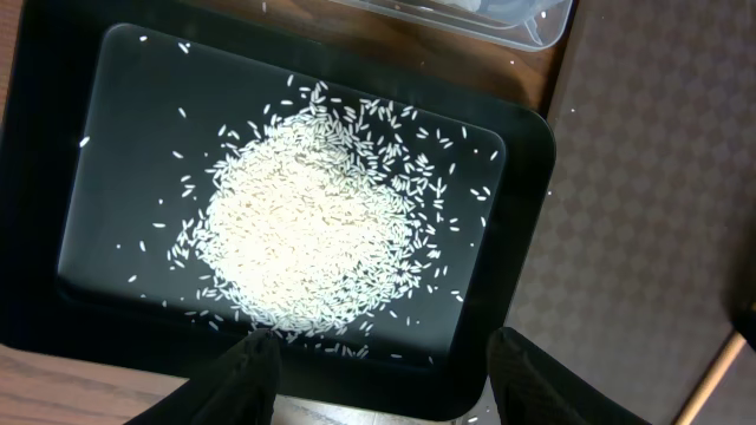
Determine how far the end effector tips are from the black tray at (59, 322). (Unit: m) Just the number.

0.215

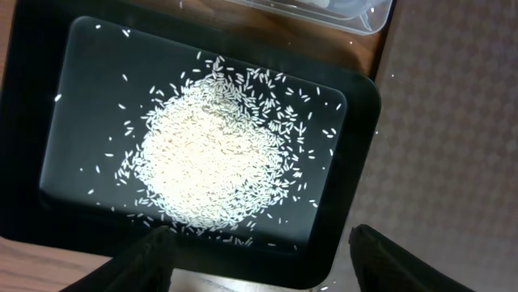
Determine how far the end effector tips are from the black tray at (35, 223). (Unit: m) Just the number.

0.215

